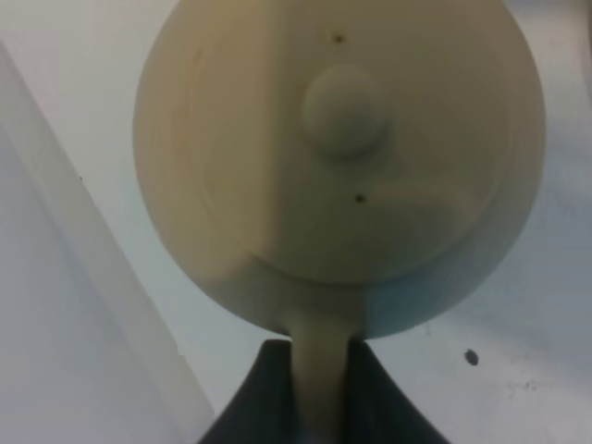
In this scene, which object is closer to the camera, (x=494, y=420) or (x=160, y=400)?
(x=494, y=420)

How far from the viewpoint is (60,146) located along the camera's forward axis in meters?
0.35

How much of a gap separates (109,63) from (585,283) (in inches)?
9.45

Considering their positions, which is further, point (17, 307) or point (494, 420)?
point (17, 307)

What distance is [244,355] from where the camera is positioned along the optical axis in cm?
34.6

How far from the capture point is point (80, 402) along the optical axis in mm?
378

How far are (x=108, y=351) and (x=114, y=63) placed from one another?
0.20 m

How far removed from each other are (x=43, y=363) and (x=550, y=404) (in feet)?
0.97

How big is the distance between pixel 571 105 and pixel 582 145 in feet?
0.04

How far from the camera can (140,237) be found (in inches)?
13.77

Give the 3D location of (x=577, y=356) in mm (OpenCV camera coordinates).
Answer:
(102, 50, 204)

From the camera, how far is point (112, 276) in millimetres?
373

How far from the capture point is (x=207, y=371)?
378 millimetres

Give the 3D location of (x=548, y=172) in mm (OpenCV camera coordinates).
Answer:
(81, -15, 181)

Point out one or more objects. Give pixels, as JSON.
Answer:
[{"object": "brown teapot", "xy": [338, 157]}, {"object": "lid knob", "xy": [344, 110]}]

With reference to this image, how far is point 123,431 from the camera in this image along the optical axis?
0.40 m

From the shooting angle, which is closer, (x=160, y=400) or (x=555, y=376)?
(x=555, y=376)

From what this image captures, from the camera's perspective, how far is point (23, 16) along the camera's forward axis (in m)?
0.32
